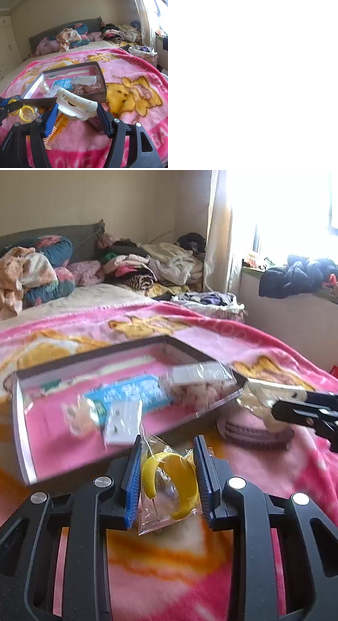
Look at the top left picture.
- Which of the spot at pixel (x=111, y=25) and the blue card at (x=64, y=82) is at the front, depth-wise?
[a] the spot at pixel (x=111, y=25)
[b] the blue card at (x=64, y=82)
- [b] the blue card at (x=64, y=82)
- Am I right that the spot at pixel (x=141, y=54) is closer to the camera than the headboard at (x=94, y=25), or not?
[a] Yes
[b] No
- [a] Yes
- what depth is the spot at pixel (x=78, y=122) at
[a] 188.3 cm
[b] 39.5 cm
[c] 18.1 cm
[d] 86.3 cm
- [c] 18.1 cm
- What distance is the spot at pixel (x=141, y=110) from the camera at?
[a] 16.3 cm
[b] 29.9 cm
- [a] 16.3 cm
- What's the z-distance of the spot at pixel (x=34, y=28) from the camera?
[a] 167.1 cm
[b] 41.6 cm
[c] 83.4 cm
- [a] 167.1 cm
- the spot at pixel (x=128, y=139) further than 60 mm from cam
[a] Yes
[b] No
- [a] Yes
